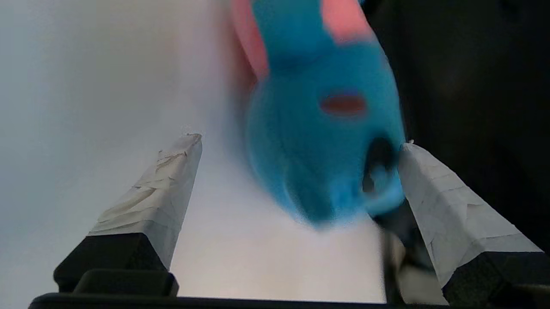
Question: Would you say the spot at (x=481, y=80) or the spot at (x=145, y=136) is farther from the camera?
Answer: the spot at (x=481, y=80)

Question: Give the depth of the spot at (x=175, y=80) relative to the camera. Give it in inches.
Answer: 6.1 inches

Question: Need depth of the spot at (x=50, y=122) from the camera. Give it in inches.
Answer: 4.3 inches

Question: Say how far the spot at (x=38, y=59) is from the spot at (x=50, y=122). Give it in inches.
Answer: 1.0 inches

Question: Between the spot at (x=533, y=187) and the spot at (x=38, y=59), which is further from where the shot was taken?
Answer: the spot at (x=533, y=187)

